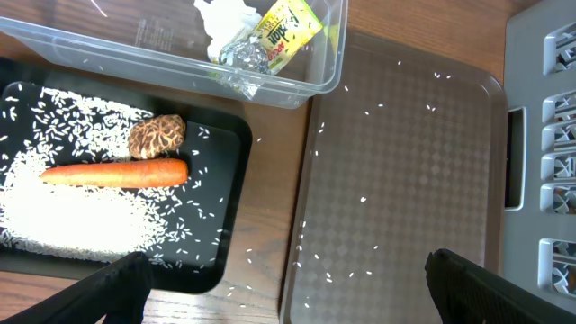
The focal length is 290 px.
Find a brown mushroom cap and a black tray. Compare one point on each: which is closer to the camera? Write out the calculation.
Brown mushroom cap: pixel (155, 135), depth: about 30.4 cm
Black tray: pixel (229, 194), depth: about 33.7 cm
Compare the depths: 30.4 < 33.7
Closer to the camera: brown mushroom cap
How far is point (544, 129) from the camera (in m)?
0.39
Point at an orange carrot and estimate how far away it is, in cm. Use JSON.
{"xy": [118, 173], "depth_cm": 29.5}
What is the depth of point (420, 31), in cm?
43.1
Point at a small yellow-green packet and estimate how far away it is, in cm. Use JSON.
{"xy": [288, 25], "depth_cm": 33.3}
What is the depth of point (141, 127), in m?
0.30
